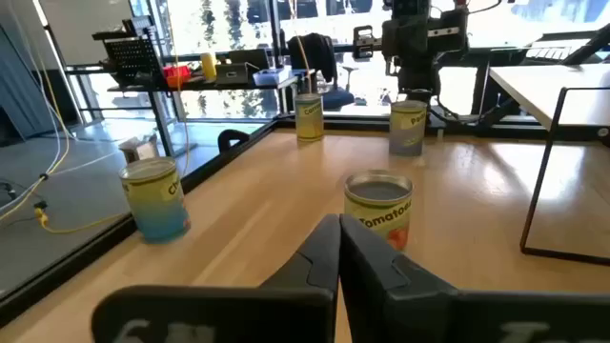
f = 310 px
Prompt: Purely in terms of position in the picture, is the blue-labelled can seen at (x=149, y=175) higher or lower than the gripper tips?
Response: Higher.

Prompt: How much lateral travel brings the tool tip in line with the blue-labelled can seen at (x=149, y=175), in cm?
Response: Left: 20.3 centimetres.

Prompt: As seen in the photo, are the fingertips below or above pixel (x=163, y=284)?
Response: Above.

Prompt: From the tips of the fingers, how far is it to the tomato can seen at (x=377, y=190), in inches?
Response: ~8.2 inches.

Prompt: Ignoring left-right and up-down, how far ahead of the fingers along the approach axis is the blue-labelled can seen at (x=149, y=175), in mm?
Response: ~251 millimetres.

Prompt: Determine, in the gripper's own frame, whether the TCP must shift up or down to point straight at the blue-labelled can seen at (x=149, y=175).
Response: Down.

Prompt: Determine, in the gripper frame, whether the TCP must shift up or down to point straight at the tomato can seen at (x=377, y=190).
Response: Down.

